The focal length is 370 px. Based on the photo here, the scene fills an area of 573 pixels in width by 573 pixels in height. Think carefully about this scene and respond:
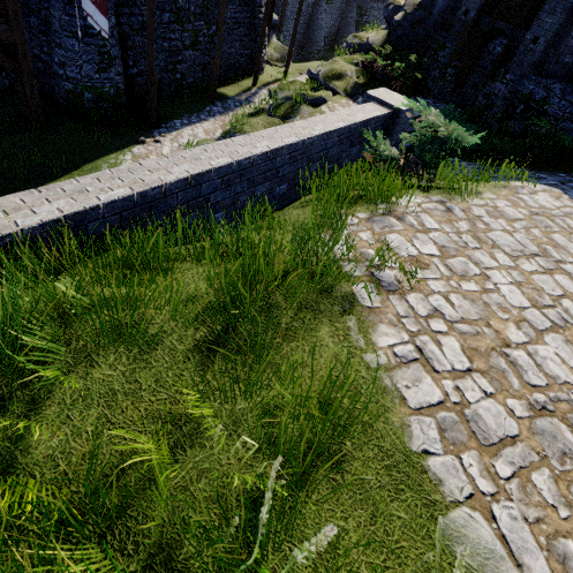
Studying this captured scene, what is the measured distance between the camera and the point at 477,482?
7.94 feet

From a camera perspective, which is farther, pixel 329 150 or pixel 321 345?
pixel 329 150

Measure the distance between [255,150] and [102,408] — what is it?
402cm

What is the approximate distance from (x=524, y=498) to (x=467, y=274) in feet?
7.57

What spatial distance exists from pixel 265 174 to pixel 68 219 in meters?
3.00

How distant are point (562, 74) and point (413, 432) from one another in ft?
49.2

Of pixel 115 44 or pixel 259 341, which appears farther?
pixel 115 44

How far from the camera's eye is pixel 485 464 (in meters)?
2.53

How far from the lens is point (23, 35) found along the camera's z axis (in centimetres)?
1048

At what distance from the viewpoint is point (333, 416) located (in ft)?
7.61

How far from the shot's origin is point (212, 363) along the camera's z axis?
104 inches

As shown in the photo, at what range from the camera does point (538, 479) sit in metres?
2.54

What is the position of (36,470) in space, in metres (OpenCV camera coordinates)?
(-1.32, 0.97, 1.91)

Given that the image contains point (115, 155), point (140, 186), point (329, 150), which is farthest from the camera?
point (115, 155)

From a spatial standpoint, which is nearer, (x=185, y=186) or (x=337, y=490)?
(x=337, y=490)

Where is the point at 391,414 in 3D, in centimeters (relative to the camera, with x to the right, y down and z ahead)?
(73, 90, 262)

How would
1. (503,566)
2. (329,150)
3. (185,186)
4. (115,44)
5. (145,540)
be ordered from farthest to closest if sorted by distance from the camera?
(115,44) > (329,150) > (185,186) > (503,566) > (145,540)

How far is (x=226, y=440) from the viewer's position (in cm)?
220

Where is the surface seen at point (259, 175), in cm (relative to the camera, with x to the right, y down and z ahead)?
(-40, -165, 548)

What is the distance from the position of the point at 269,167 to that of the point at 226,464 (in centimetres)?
444

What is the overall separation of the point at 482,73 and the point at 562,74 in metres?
4.21

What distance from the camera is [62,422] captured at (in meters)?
2.09

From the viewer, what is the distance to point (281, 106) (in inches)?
508
